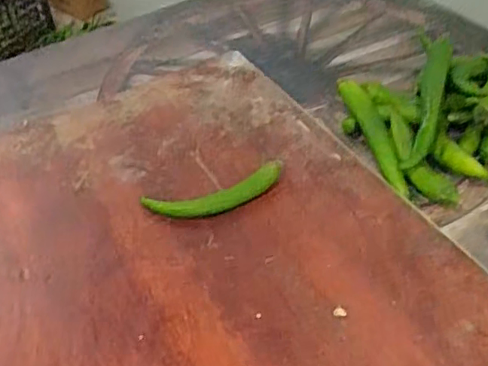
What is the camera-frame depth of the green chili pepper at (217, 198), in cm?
52.1
